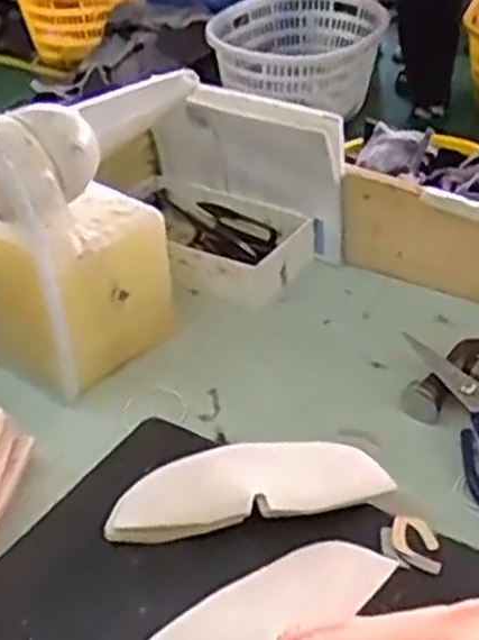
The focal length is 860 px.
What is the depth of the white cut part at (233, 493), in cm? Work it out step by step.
Opposite edges: (103, 530), (390, 475)
Actual span: about 17.8 cm
Span in pixels = sqrt((390 - 103)^2 + (530 - 475)^2) = 292 px
Depth = focal length * actual span / span in pixels = 860 * 17.8 / 292 = 52.4 cm
